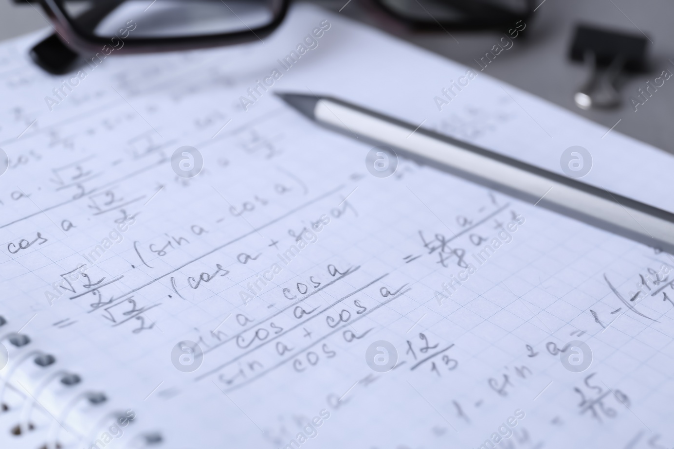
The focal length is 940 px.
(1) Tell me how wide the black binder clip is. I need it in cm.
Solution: 1.8 cm
